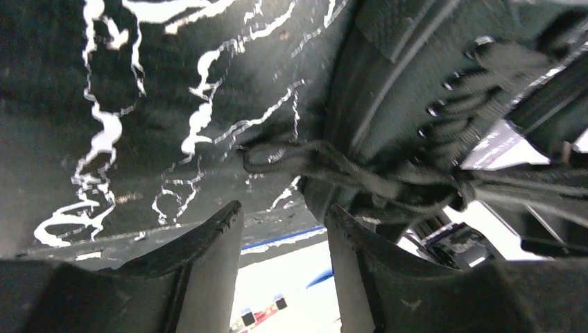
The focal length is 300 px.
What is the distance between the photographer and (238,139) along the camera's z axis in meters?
0.145

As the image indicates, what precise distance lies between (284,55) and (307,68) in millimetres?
15

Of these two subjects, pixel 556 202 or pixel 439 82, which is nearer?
pixel 439 82

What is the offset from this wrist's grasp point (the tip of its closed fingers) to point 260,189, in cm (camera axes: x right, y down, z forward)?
(-1.7, -0.4, 5.2)

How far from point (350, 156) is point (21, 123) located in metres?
0.130

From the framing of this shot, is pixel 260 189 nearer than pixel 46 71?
No

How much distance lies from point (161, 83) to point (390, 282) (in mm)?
91

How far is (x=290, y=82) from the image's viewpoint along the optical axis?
0.130 meters

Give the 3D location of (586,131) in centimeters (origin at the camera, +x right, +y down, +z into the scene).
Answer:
(32.1, -4.1, 31.9)

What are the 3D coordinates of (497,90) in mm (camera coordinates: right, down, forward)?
(89, -34, 126)

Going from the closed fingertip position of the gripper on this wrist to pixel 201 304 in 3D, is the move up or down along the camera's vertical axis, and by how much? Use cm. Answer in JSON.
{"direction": "down", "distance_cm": 1.8}

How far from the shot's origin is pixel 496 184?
0.161m

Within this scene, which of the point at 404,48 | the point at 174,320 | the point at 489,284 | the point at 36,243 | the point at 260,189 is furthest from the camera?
the point at 260,189

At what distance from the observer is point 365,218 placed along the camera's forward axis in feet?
0.641

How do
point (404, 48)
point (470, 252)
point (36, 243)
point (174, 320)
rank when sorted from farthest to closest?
point (470, 252) > point (36, 243) > point (404, 48) > point (174, 320)

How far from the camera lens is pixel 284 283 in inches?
23.66

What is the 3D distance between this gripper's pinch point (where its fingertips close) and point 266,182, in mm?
51

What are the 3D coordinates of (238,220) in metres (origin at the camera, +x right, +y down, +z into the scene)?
(-0.022, 0.023, 0.132)

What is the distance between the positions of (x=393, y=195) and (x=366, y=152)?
2.7 centimetres

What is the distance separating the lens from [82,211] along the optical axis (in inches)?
5.25

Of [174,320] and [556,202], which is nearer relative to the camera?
[174,320]

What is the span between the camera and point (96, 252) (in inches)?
6.85

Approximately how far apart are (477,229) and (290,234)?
1.004ft

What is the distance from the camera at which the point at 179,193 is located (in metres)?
0.159

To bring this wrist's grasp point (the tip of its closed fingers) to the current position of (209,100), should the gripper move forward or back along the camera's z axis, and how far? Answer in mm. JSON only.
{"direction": "back", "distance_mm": 33}

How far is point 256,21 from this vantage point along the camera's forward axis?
98 millimetres

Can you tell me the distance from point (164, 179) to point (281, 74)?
0.074 meters
